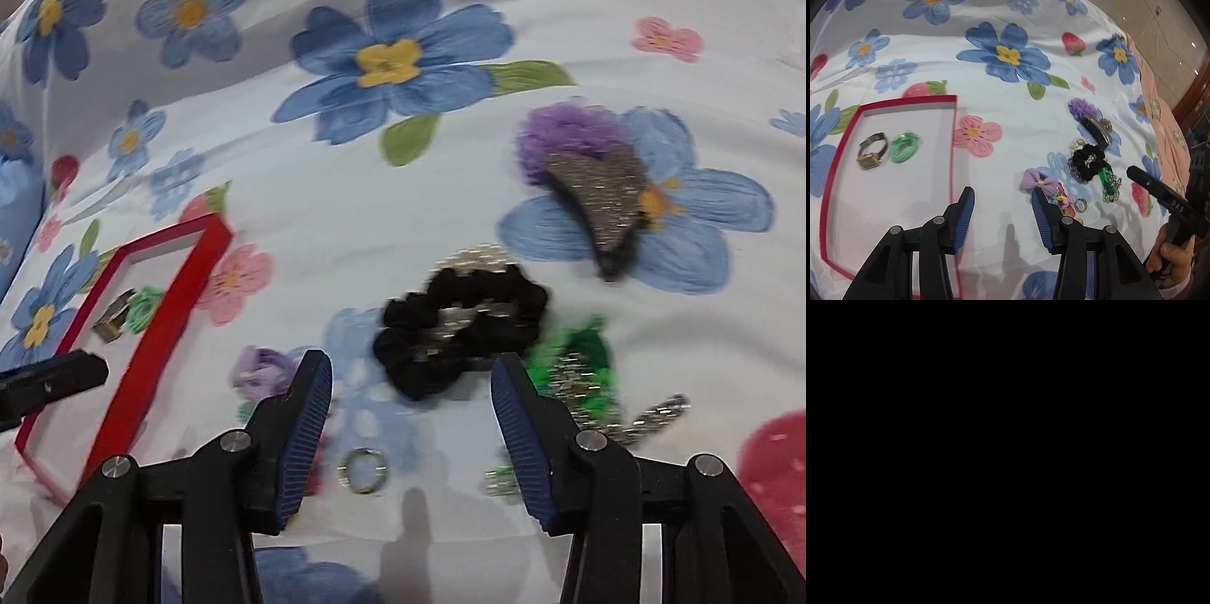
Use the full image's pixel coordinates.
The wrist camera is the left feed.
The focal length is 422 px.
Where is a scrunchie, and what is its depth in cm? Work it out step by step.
Position in the image: (458, 330)
Endpoints: (376, 361), (539, 285)
Size in the image = sqrt((539 - 376)^2 + (361 - 285)^2) = 180 px
True size: about 8.9 cm
Distance from the camera = focal length * true size / size in the image = 422 * 8.9 / 180 = 20.9 cm
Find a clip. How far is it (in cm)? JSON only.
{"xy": [609, 200], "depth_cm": 20.8}
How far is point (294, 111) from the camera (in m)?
0.465
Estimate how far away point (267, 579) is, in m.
0.135
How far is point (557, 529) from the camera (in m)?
0.062
